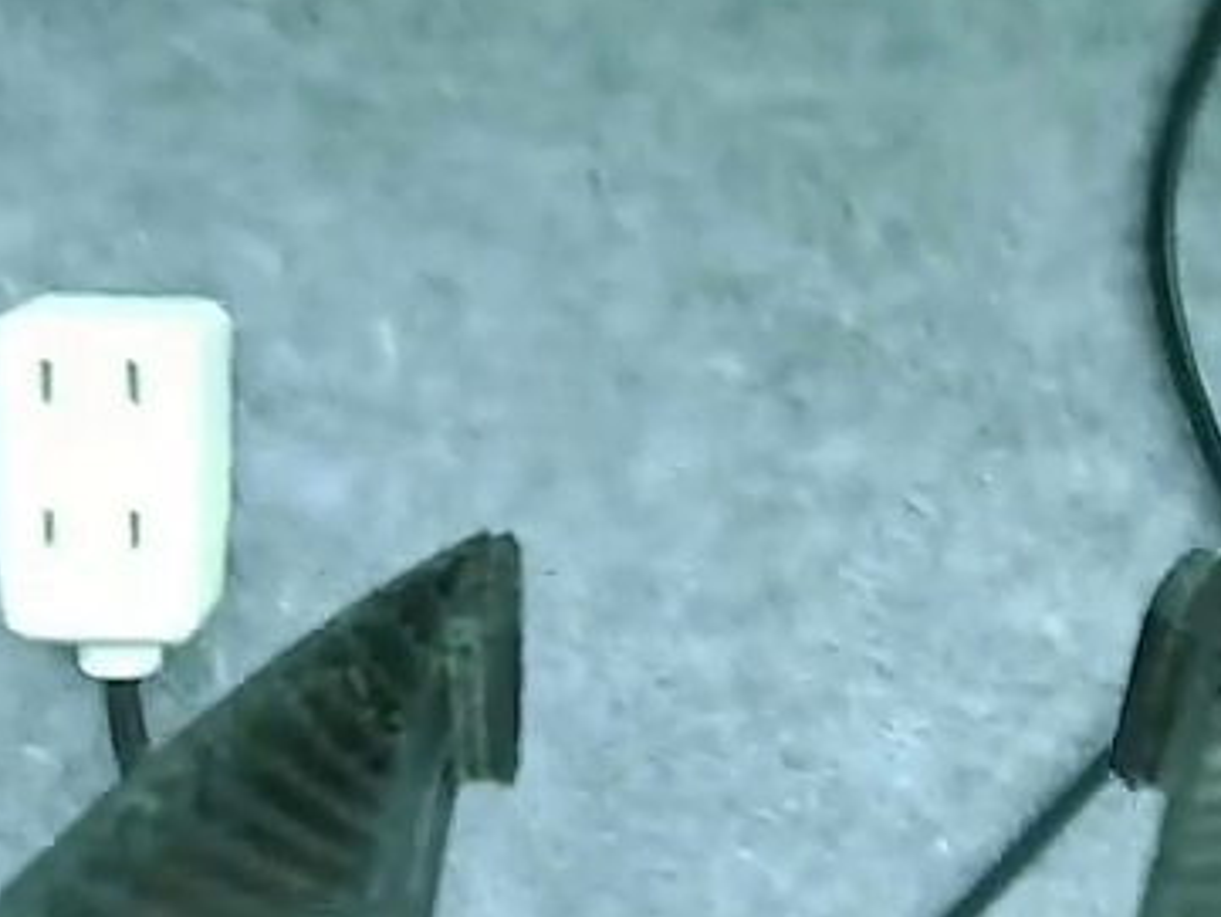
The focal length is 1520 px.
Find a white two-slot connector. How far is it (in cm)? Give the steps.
Location: (109, 390)
Edges: (108, 296), (108, 678)
Apparent size = 678 - 296 = 382 px
Physical size ≈ 5.7 cm
Depth = focal length * physical size / apparent size = 1520 * 5.7 / 382 = 22.7 cm
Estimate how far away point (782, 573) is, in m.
0.23
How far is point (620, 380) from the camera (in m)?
0.23
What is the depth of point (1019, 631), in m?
0.23
